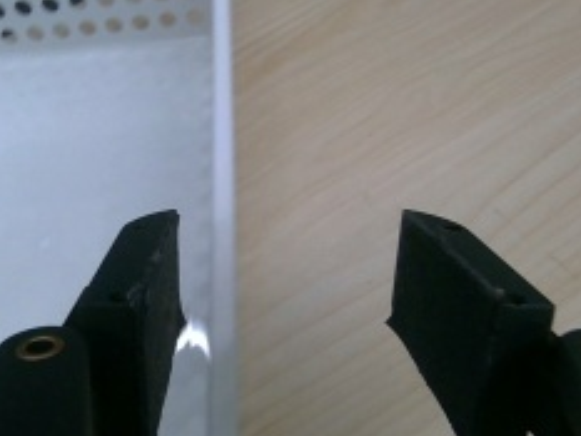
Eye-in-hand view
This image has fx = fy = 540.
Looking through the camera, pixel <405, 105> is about 10 inches away.
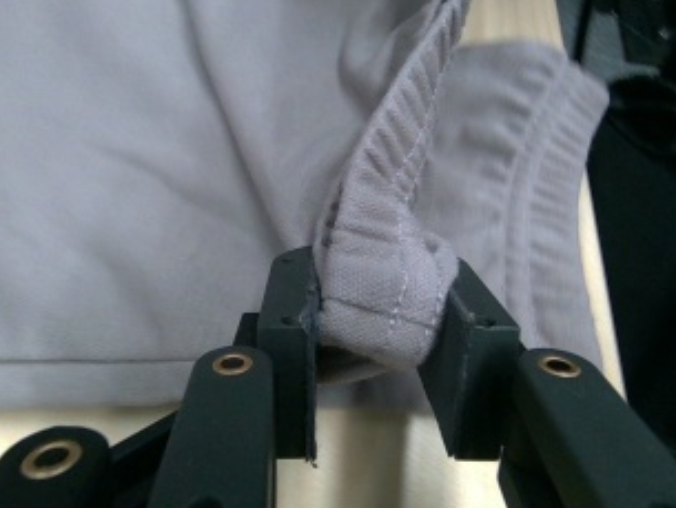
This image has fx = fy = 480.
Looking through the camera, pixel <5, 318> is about 4 inches away.
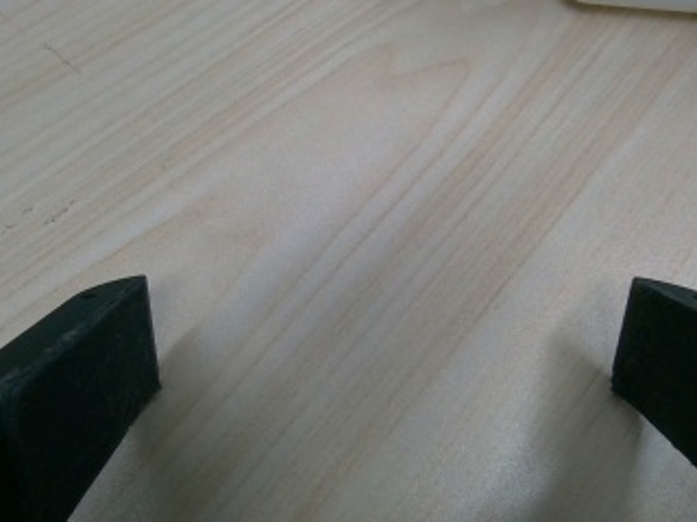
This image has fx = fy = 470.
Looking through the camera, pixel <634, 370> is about 3 inches away.
